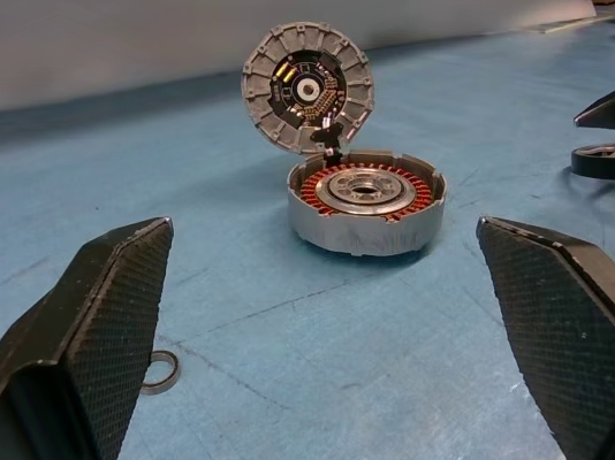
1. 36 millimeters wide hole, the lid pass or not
No.
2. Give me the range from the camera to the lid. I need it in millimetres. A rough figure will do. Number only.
303
